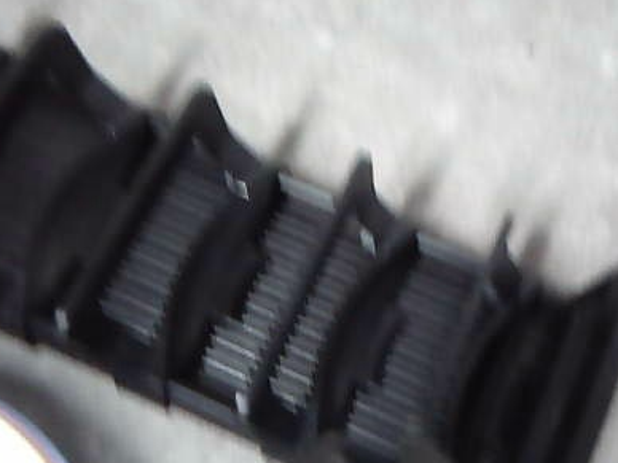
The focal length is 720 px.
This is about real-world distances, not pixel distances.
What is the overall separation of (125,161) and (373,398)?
146mm

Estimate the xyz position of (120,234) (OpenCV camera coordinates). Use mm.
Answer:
(-68, 1, 267)

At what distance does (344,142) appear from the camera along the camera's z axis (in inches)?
13.84

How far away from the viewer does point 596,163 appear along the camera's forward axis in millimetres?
338

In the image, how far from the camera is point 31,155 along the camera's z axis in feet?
0.98

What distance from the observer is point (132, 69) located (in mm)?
374

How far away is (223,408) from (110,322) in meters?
0.06

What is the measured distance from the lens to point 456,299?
31.3cm

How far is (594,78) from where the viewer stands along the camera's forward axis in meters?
0.35

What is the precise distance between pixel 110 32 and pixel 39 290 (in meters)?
0.15

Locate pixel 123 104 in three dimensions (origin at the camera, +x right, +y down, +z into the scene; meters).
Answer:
(-0.079, -0.054, 0.321)

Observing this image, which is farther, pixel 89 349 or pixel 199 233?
pixel 199 233

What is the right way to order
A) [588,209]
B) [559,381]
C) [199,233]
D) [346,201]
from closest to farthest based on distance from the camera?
[559,381]
[346,201]
[199,233]
[588,209]

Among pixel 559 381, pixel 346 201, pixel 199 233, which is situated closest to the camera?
pixel 559 381

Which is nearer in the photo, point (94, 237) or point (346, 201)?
point (346, 201)

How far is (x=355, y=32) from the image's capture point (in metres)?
0.37

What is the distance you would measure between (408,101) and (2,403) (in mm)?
231

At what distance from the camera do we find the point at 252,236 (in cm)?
32.1

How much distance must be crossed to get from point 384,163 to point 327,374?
0.375ft

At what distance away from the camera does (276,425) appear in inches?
10.49

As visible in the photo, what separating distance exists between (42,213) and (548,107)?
236mm

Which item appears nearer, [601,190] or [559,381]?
[559,381]

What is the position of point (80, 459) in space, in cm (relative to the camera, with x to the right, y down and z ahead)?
(-9.6, 9.6, 30.7)
